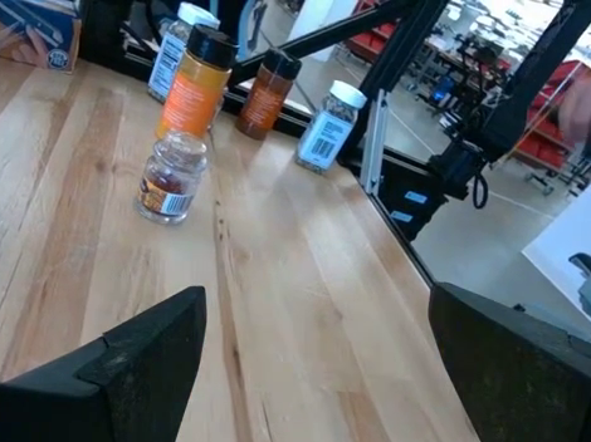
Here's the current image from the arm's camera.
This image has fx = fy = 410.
After mirroring the image horizontally, which of the two has the smaller x coordinate, the orange-filled bottle located at (206, 62) or the white-capped jar located at (330, 127)? -> The white-capped jar.
From the camera's perspective, is 'to the right of the white-capped jar located at (330, 127)' a wrong description of where the orange-filled bottle located at (206, 62) is? -> Yes.
